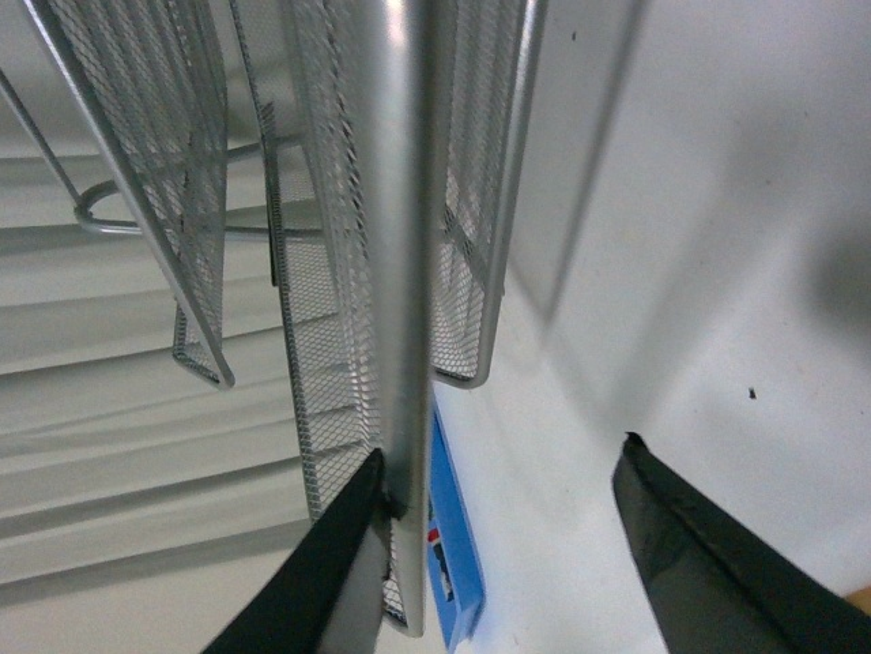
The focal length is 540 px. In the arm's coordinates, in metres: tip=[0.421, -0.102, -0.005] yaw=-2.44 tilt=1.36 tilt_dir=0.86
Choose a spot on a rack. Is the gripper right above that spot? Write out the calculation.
Rack: pixel (410, 205)
Spot straight below the gripper: (851, 394)
Offset right in the image: about 0.006 m (as if seen from straight overhead; perspective puts the point's pixel left of the landing spot)
Offset up in the image: about 0.054 m
Image right, in the arm's axes = (cos(yaw), sin(yaw)) = (cos(-2.44), sin(-2.44)) = (-0.764, -0.645)
Image up, in the arm's axes = (-sin(yaw), cos(yaw)) = (0.645, -0.764)
Move = offset right * image right + offset up * image up = 0.006 * (-0.764, -0.645) + 0.054 * (0.645, -0.764) = (0.030, -0.045) m
New position = tip + move = (0.421, -0.102) + (0.030, -0.045) = (0.451, -0.147) m
Distance to move = sqrt(0.030^2 + (-0.045)^2) = 0.054 m
Lined up (within 0.02 m)? 0.054 >= 0.02, so no
